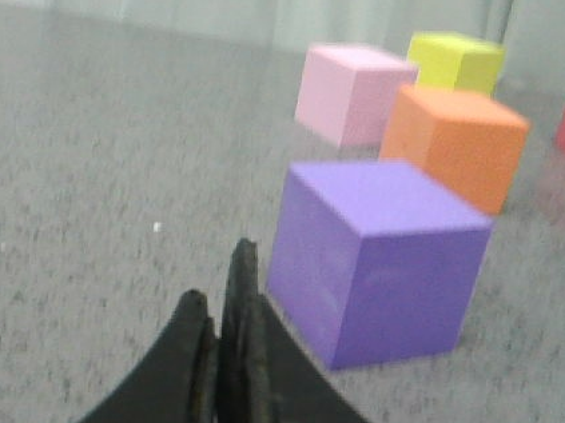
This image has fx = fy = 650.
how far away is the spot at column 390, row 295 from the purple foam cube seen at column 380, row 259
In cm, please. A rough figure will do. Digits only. 2
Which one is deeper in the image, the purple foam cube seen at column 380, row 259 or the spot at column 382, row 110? spot at column 382, row 110
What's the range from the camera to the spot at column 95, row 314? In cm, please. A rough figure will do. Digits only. 26
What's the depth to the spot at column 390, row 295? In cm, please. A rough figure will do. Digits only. 25
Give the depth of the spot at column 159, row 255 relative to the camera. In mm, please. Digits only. 306
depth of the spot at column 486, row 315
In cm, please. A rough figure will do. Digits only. 31
